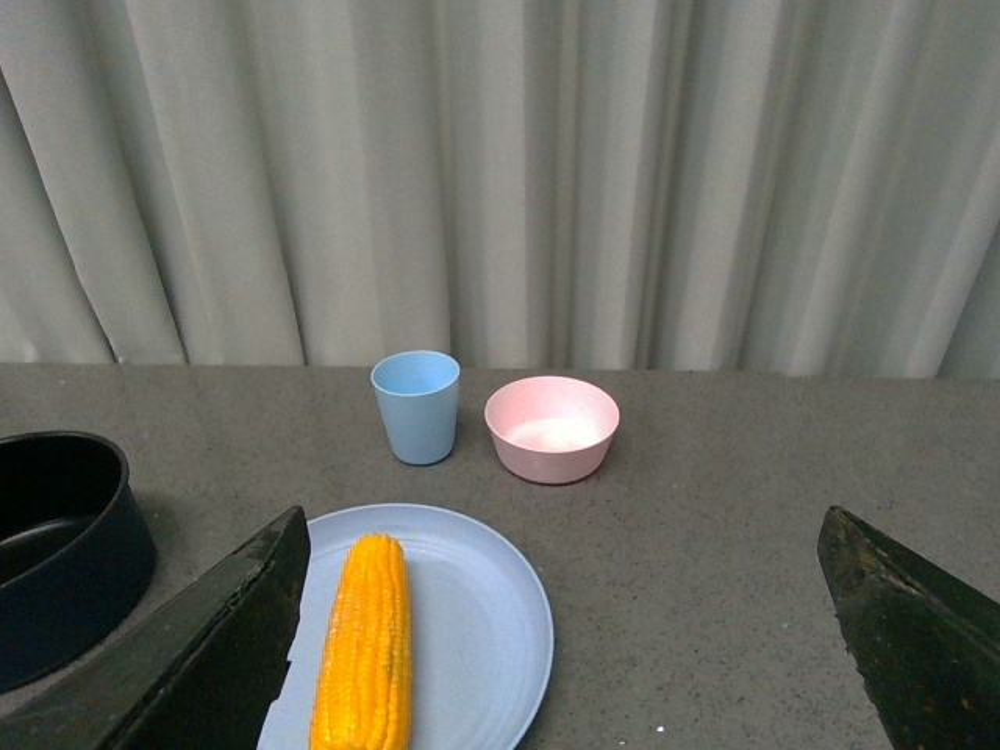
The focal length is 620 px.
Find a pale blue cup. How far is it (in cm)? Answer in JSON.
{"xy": [428, 405], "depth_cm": 52.3}
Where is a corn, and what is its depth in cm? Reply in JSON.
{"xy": [363, 710], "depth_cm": 31.2}
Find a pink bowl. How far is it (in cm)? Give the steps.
Position in the image: (553, 422)
Opposite edges: (491, 430), (614, 430)
Apparent size = 614 - 491 = 123 px
Real size ≈ 11.3 cm
Depth = focal length · real size / apparent size = 620 · 11.3 / 123 = 57.0 cm
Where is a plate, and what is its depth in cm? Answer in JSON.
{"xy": [485, 636], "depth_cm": 39.8}
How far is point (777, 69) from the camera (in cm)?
55.9
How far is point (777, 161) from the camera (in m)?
0.621
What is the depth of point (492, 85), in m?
0.576
